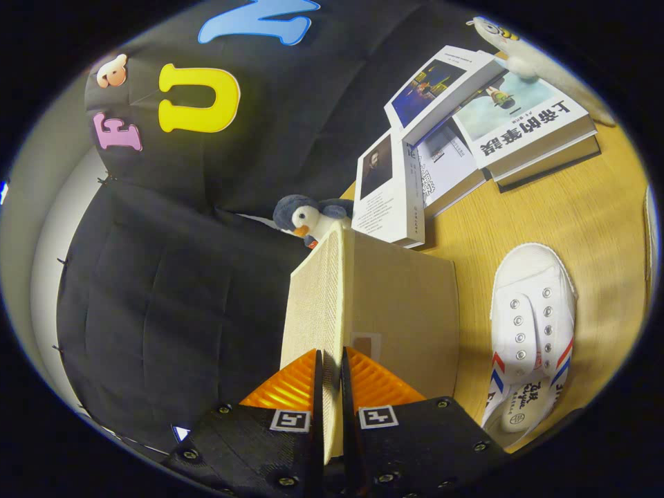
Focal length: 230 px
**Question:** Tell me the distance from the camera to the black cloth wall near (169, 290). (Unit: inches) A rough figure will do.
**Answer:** 33

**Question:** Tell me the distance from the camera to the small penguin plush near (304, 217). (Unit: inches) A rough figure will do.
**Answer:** 19

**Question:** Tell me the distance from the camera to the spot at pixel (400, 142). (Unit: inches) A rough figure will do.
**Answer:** 14

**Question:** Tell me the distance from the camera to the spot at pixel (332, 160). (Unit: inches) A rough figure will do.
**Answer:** 28

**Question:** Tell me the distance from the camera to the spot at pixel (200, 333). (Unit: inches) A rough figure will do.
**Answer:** 33

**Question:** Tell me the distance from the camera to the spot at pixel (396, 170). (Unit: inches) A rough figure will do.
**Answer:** 14

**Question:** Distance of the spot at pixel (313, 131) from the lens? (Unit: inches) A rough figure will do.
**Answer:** 24

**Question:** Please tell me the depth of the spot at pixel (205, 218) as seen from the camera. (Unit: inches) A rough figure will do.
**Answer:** 41

